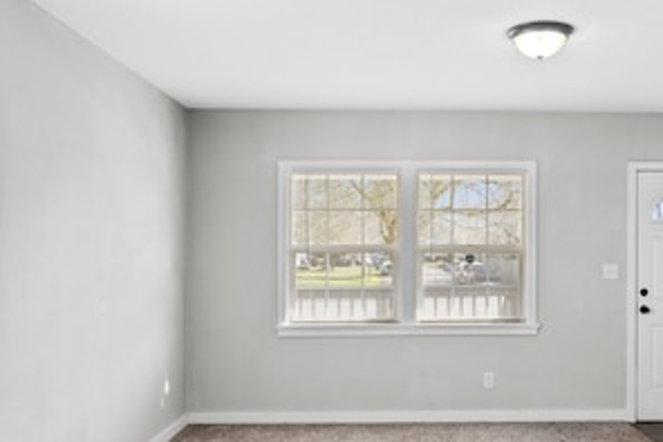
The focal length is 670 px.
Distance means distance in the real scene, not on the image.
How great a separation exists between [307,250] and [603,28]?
2.87 meters

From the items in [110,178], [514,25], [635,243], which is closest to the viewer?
[514,25]

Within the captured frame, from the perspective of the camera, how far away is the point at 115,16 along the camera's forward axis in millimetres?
3403

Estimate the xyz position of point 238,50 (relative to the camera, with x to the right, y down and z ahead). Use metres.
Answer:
(-0.49, -0.93, 3.86)

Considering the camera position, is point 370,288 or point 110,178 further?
point 370,288

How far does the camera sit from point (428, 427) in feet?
16.4

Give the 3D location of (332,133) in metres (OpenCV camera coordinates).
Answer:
(0.04, -0.68, 5.34)

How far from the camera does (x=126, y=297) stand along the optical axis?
165 inches

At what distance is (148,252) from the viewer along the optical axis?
15.0ft

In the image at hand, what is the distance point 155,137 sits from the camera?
4.73 metres

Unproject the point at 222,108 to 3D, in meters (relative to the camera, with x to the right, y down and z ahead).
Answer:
(-0.82, -0.86, 5.43)

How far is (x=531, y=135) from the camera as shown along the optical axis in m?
5.21

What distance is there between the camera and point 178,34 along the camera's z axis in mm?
3642

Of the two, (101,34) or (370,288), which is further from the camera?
(370,288)

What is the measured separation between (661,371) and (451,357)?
1.70 m

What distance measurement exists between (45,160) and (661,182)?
4.35m

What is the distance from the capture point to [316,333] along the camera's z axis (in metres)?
5.26

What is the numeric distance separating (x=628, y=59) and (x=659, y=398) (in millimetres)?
2821

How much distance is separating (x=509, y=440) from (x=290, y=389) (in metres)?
1.75

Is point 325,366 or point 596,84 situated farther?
point 325,366

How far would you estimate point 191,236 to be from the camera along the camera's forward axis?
5393 mm

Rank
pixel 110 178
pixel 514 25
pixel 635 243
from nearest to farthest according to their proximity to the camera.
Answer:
pixel 514 25 < pixel 110 178 < pixel 635 243

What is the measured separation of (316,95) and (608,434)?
129 inches
